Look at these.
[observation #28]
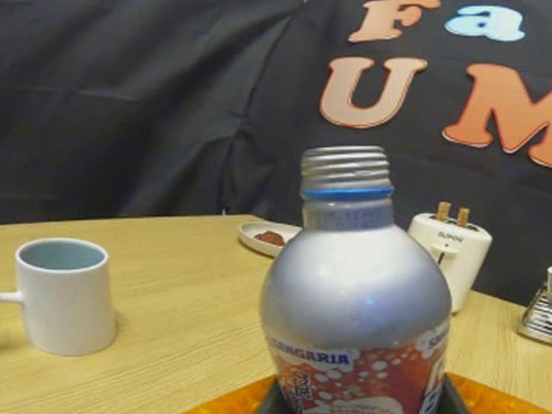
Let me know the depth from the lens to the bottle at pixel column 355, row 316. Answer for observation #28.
~3.4 inches
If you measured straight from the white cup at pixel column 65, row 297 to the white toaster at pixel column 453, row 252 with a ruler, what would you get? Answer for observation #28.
~19.5 inches
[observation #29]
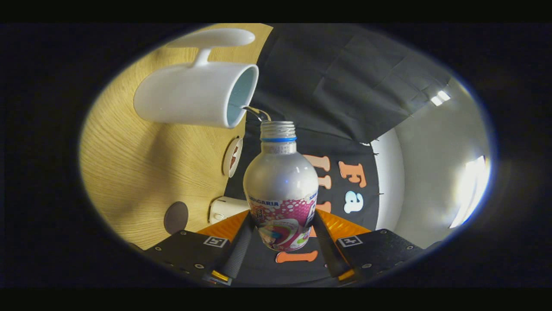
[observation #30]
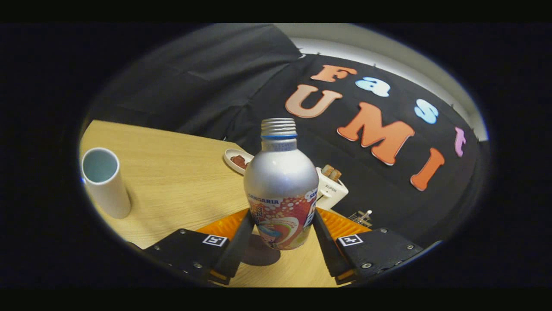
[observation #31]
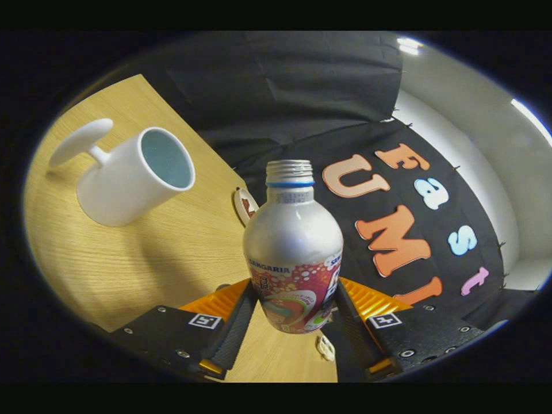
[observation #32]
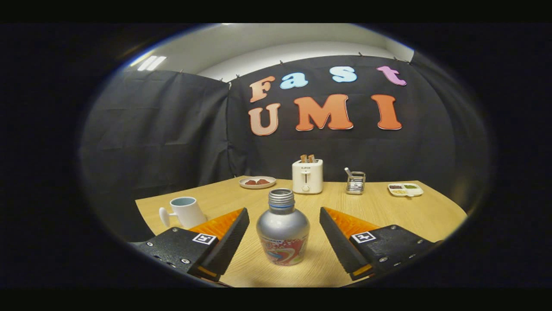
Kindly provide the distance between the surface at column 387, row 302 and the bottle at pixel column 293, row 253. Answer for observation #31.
~2.8 inches
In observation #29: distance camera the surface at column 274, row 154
~4.1 inches
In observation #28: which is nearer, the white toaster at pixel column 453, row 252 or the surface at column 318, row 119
the white toaster at pixel column 453, row 252
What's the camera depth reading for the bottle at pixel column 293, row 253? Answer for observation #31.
~3.7 inches
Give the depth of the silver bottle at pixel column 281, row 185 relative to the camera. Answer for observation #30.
~3.7 inches
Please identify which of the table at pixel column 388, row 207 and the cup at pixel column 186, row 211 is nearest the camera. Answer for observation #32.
the cup
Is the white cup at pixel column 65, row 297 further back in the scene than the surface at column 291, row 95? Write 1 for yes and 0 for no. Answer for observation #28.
0
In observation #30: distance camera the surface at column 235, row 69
~25.1 inches
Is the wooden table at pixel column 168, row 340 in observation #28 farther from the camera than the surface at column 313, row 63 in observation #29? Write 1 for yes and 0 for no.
0
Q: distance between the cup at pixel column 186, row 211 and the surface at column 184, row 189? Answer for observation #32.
~27.6 inches
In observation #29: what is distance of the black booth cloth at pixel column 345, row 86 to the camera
~25.6 inches
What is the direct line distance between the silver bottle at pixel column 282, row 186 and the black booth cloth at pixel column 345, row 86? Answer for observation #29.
~33.3 inches
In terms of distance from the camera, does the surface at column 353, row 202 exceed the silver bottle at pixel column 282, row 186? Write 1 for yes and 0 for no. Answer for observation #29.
1
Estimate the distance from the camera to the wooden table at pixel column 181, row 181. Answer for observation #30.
~9.5 inches
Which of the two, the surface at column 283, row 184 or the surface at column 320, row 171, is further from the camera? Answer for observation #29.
the surface at column 320, row 171
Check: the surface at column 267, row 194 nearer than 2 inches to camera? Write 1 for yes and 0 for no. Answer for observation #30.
0
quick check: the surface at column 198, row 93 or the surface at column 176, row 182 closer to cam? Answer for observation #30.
the surface at column 176, row 182
